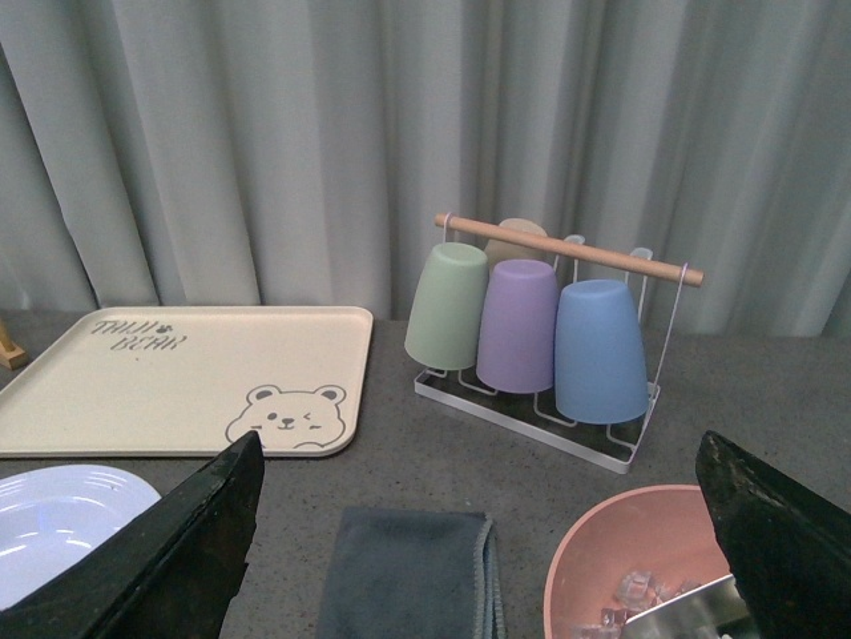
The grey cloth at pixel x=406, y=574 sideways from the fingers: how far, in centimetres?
left 2.3 centimetres
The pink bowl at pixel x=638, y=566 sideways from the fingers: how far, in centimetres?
right 12.9 centimetres
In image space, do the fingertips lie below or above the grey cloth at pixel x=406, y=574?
above
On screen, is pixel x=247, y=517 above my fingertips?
no
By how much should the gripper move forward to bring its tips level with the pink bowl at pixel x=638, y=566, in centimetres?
about 14.1 centimetres
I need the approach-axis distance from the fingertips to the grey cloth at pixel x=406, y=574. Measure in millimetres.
about 161 millimetres
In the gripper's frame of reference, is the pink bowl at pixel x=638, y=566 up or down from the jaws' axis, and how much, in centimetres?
down 23.5 centimetres
